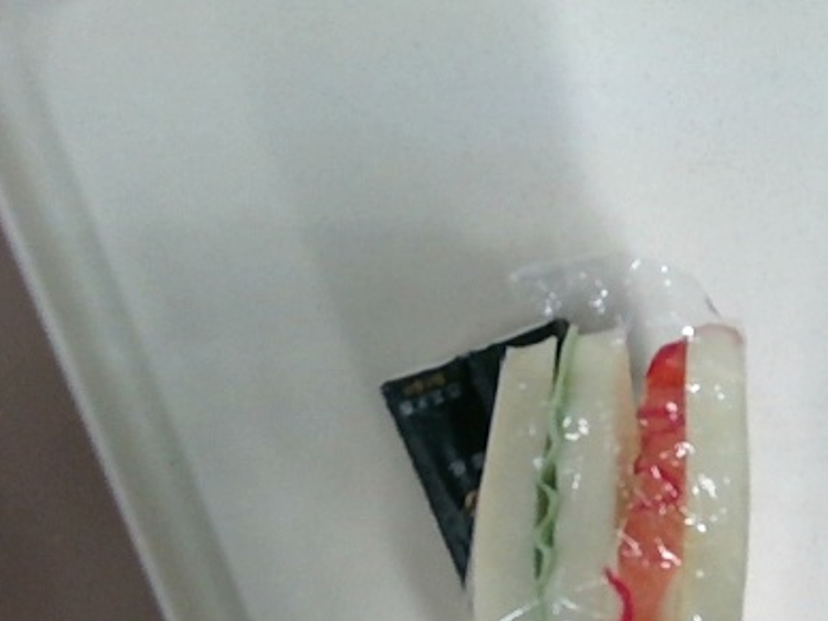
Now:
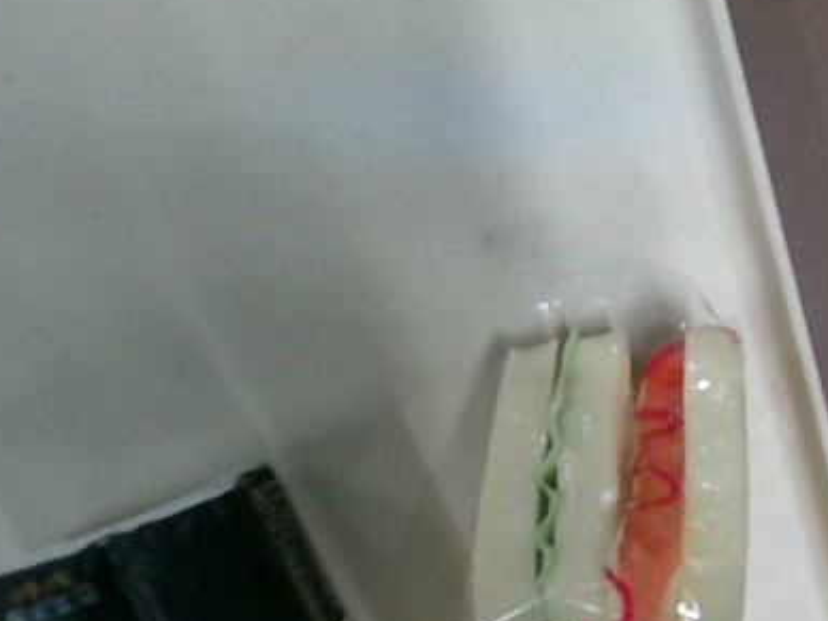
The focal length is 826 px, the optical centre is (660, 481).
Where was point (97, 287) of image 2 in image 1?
[456, 189]
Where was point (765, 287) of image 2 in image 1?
out of view
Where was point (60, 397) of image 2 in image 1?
[425, 269]
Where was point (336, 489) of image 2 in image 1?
hidden
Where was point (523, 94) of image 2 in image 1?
[765, 45]
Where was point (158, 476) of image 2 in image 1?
[486, 329]
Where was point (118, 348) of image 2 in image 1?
[467, 234]
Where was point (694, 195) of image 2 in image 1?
out of view
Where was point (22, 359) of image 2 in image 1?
[403, 241]
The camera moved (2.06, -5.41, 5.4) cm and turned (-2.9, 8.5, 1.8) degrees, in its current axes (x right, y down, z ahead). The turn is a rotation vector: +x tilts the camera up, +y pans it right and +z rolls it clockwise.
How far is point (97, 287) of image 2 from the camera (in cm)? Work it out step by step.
In image 1: (456, 189)
Lens distortion: small
Without the rotation = (456, 189) rotated by (2.9, -8.5, -1.8) degrees = (304, 134)
Parallax in x = 304 - 97 = 207 px
Pixels from centre = 304 - 660 = -356 px
Depth = (focal length · move right - pixels from centre · move ahead) / parallax = (826 · 2.06 - (-356) · 5.4) / 207 = (1701.56 - (-1922.4)) / 207 = 3623.96 / 207 = 17.5 cm
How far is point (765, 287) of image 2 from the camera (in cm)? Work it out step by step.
In image 1: out of view, so can't triangulate
Depth ≈ 19.1 cm
